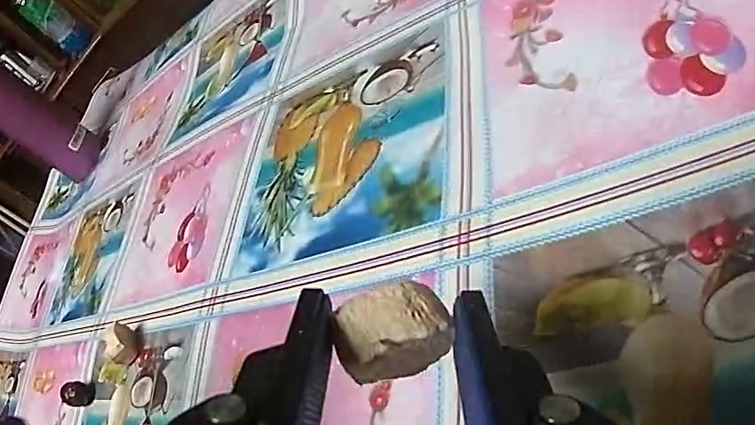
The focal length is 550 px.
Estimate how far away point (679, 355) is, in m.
0.128
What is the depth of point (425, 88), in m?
0.263
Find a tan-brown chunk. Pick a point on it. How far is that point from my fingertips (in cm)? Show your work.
Where the fingertips would meet: at (396, 314), depth ~ 12.9 cm
Tan-brown chunk: at (393, 340), depth ~ 10.9 cm
Ahead = object depth - fingertip depth = 10.9 - 12.9 = -2.0 cm
Right of the fingertips ~ -0.1 cm
Down from the fingertips ~ 0.0 cm
Total distance = sqrt(ahead**2 + right**2 + down**2) = sqrt((-2.0)**2 + (-0.1)**2 + 0.0**2) = 2.0 cm
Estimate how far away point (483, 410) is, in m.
0.081
